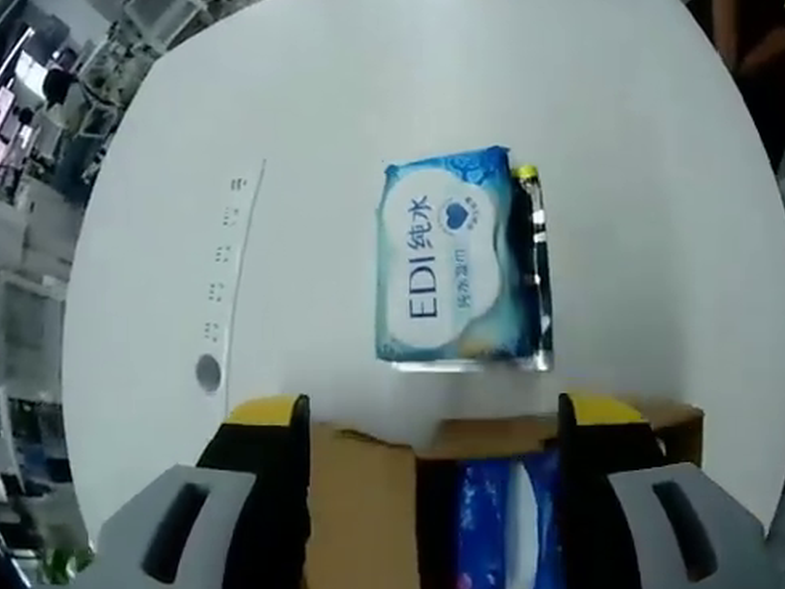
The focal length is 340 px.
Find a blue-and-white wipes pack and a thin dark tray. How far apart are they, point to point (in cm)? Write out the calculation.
Blue-and-white wipes pack: at (451, 259), depth ≈ 19.2 cm
Thin dark tray: at (538, 264), depth ≈ 24.4 cm
Offset across the image ≈ 6.9 cm
Depth offset = 24.4 - 19.2 = 5.2 cm
Distance = √(offset across the image² + depth offset²) = √(6.9² + 5.2²) = 8.6 cm
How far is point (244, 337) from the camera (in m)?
0.285
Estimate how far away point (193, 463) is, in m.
0.259
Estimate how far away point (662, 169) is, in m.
0.243
